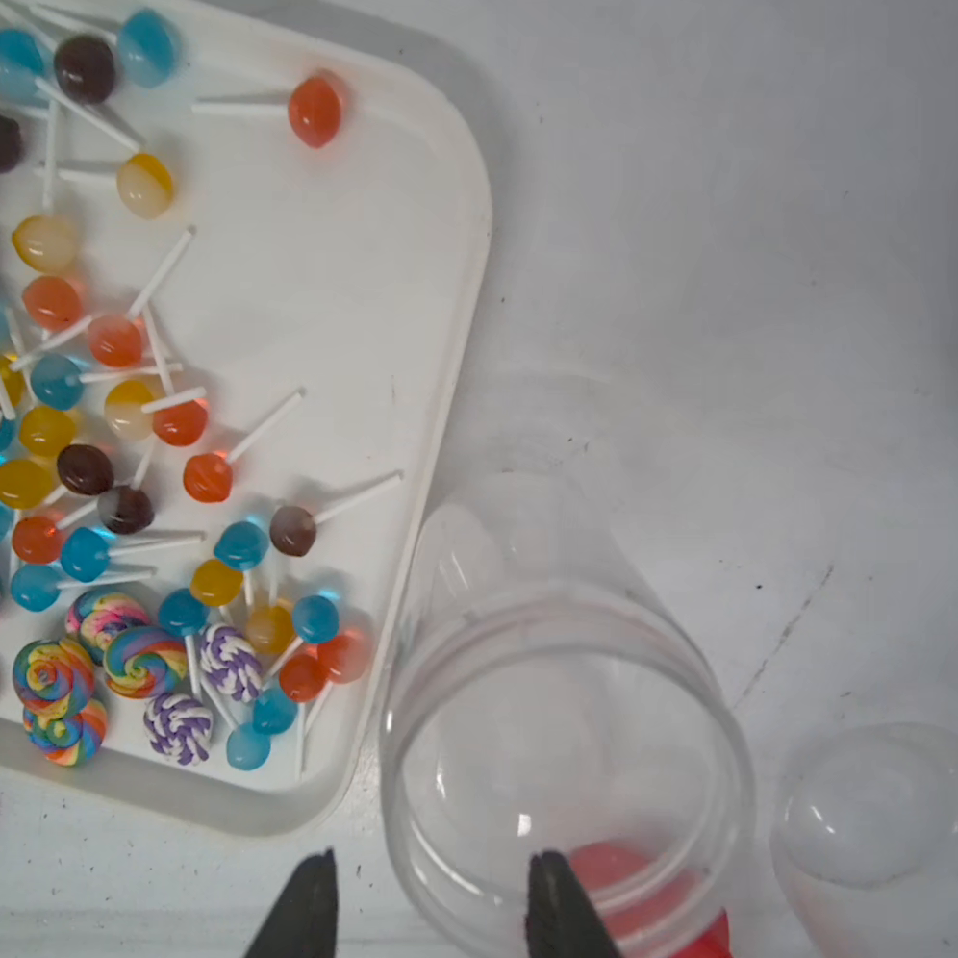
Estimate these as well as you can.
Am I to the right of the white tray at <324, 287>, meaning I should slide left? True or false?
true
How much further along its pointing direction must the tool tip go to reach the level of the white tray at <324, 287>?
132 mm
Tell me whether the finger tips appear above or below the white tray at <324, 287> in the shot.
below
